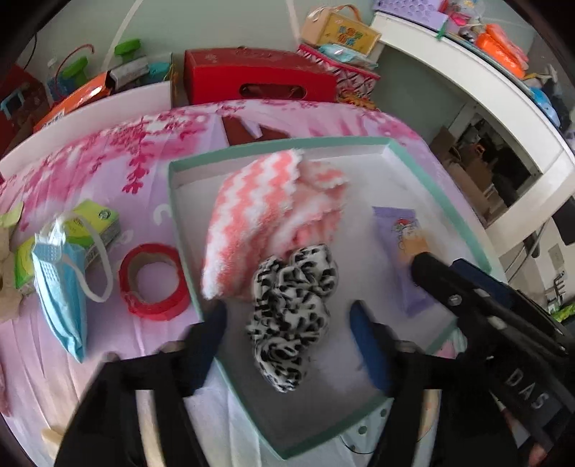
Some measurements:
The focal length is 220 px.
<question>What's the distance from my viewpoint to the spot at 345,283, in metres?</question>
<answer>0.169 meters</answer>
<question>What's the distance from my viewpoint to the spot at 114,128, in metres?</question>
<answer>0.210 meters</answer>
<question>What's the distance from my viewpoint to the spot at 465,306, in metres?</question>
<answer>0.072 meters</answer>
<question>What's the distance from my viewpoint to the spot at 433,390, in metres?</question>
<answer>0.055 meters</answer>
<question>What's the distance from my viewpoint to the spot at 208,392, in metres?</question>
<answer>0.111 meters</answer>
